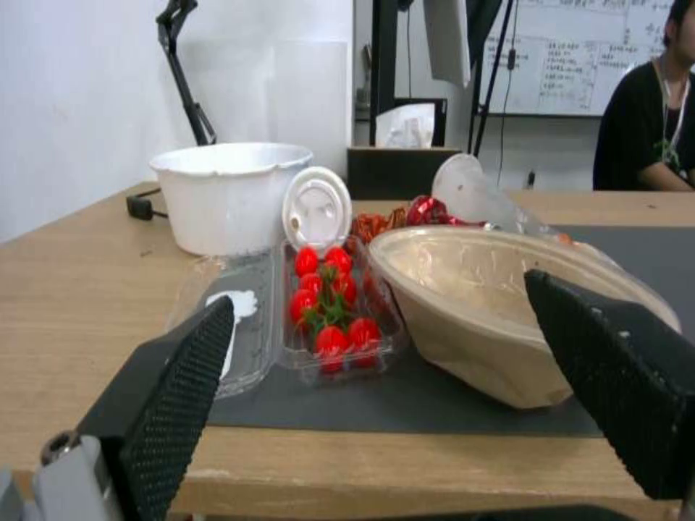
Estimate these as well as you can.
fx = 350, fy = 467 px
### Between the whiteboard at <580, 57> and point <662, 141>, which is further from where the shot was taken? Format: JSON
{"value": "whiteboard at <580, 57>"}

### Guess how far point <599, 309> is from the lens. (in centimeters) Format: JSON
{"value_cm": 9.1}

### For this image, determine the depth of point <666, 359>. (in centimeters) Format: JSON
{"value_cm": 7.4}

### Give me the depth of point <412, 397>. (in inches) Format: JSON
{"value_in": 10.3}

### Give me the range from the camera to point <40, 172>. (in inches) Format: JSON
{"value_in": 32.0}

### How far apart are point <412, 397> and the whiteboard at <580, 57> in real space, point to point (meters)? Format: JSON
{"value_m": 2.849}

